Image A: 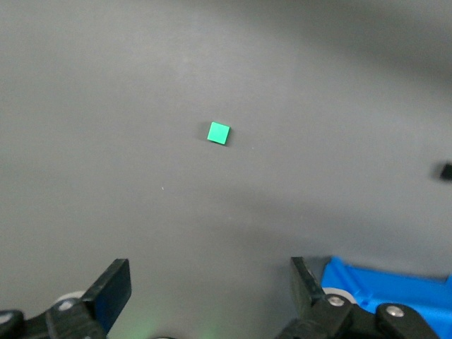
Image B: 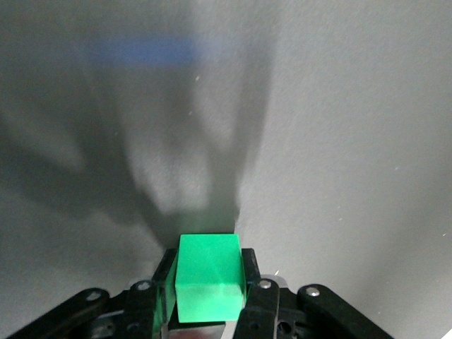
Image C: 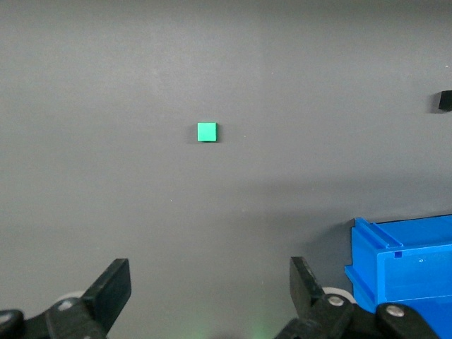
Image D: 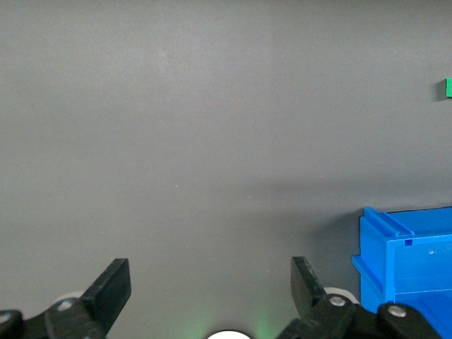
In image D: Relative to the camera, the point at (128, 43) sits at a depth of 53.7 cm.
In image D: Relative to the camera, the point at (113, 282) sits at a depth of 12.9 cm.
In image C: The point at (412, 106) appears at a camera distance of 55.1 cm.
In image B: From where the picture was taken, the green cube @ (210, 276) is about 13.6 cm away.
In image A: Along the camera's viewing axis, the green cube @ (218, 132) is 53.4 cm out.
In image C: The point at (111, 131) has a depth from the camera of 56.6 cm.
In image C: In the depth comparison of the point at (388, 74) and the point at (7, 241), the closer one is the point at (388, 74).
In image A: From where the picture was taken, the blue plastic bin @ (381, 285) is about 54.8 cm away.
